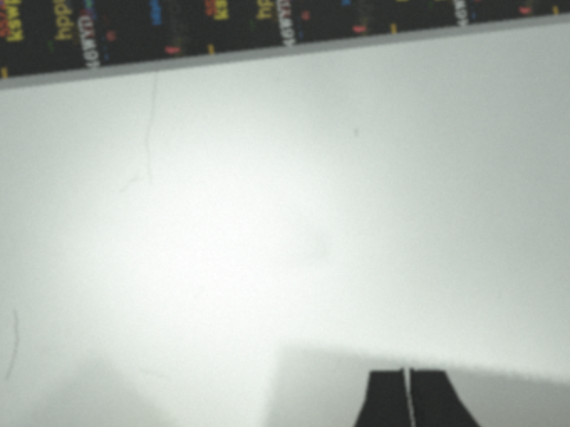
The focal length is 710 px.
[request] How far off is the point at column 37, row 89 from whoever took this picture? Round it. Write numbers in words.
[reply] Twelve centimetres
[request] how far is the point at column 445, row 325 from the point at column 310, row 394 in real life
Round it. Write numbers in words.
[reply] Three centimetres
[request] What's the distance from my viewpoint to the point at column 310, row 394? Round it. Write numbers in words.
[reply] Thirteen centimetres
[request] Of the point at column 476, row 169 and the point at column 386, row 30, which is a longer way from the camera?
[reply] The point at column 386, row 30
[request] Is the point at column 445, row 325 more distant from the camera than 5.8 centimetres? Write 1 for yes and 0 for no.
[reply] 1
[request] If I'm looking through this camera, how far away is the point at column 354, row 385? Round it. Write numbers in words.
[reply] Fourteen centimetres
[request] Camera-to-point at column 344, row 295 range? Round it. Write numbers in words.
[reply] Thirteen centimetres
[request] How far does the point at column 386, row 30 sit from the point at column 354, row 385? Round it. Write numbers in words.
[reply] Sixty-six centimetres
